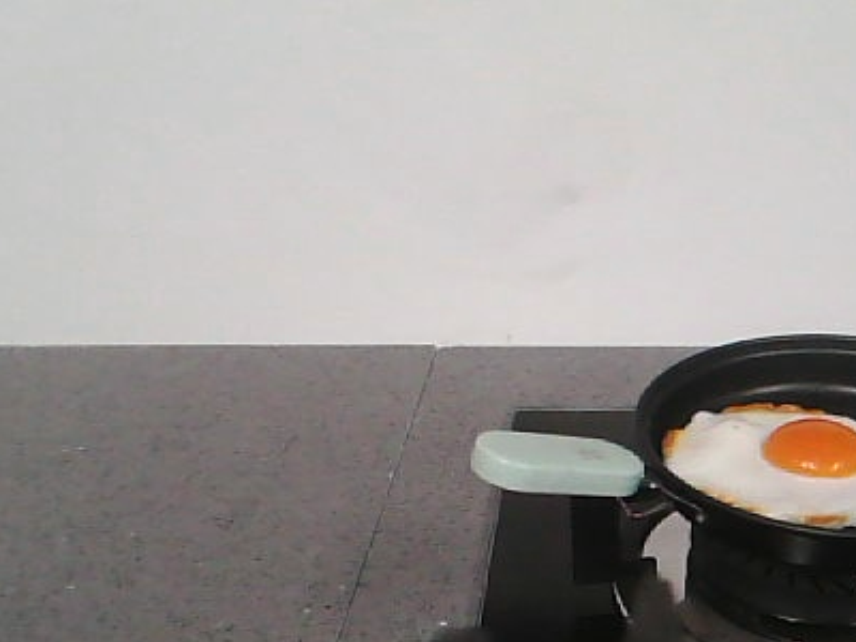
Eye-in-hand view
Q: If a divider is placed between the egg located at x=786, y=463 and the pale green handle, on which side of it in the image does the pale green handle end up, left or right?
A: Left.
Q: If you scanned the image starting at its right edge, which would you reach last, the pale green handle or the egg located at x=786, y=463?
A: The pale green handle.
